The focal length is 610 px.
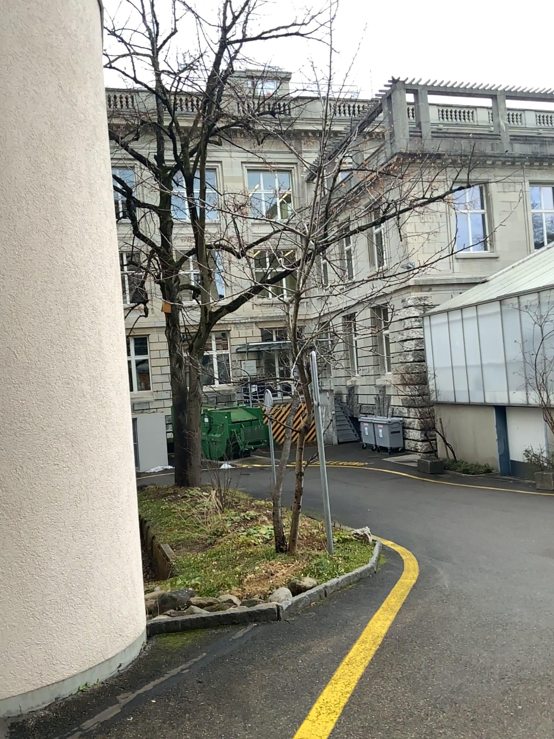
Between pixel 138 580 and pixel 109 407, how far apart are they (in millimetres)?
1134

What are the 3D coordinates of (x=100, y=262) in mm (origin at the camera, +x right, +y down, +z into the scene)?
(-1106, -625, 3889)

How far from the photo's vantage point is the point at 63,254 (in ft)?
11.7

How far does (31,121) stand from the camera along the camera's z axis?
343 cm

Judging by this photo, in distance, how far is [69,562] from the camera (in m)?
3.42

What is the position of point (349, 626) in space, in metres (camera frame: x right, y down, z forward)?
(0.50, 1.82, 4.22)

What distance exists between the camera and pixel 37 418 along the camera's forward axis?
3.31m

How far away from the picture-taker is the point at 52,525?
10.9ft

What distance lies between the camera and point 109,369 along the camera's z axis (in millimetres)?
3977

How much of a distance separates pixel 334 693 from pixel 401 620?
1.14 meters

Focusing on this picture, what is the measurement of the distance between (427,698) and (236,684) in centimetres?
103

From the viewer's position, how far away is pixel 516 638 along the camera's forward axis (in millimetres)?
3857

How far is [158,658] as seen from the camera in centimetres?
382

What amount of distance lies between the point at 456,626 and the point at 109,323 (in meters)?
3.04

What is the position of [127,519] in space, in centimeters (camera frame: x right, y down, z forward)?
(-95, 101, 392)

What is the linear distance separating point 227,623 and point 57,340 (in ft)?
7.95

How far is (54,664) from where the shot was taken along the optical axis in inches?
130
